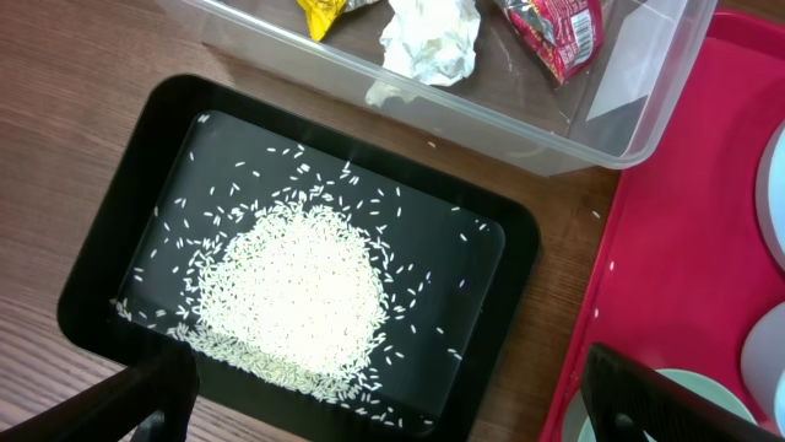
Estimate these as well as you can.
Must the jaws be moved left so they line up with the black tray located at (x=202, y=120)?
Yes.
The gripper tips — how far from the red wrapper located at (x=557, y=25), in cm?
24.8 cm.
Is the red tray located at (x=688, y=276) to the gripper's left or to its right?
Right.
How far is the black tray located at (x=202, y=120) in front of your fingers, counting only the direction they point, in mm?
219 mm.
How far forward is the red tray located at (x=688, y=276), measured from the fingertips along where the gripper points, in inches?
6.9 in.
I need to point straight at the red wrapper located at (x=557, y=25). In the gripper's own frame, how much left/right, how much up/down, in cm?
Right 10.5 cm, then up 7.4 cm.
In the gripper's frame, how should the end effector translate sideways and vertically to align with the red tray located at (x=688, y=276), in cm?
Right 22.0 cm, then down 9.3 cm.
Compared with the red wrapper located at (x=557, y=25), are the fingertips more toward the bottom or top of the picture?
Bottom.
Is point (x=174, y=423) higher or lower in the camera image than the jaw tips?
Lower.
